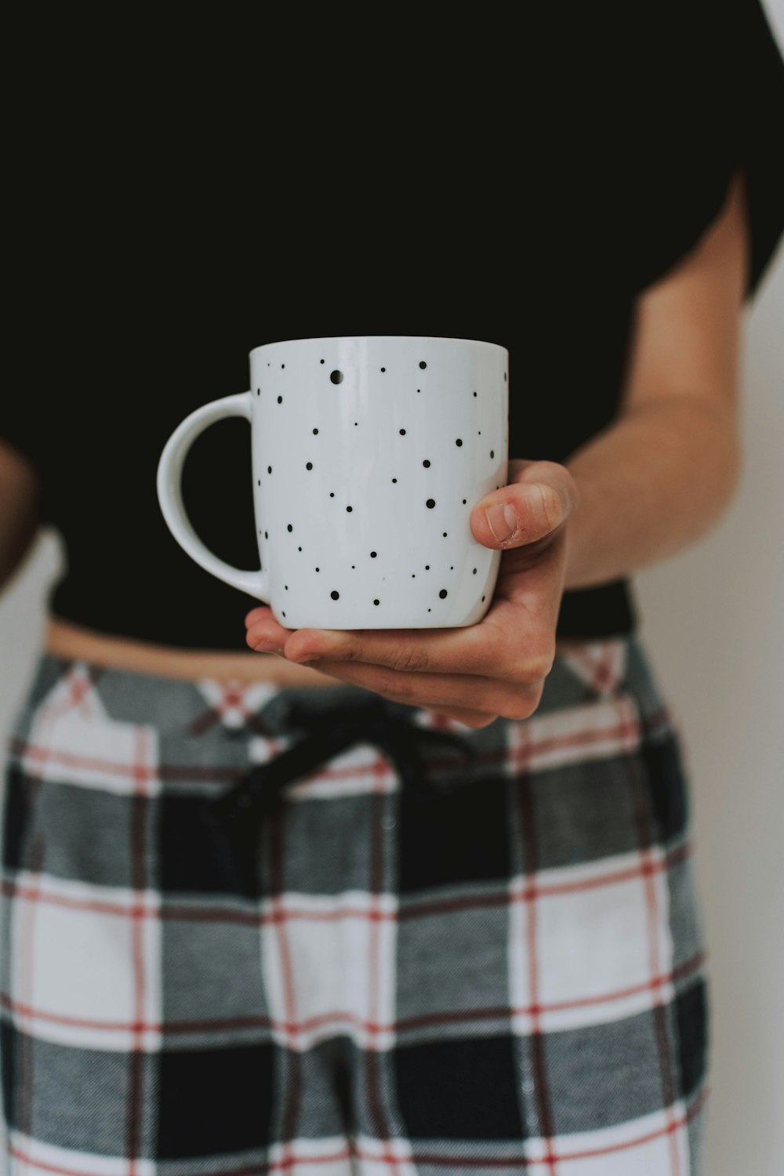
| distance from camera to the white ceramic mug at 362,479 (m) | 0.491 |
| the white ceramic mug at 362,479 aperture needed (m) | 0.116 |
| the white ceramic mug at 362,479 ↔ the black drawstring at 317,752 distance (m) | 0.215 |
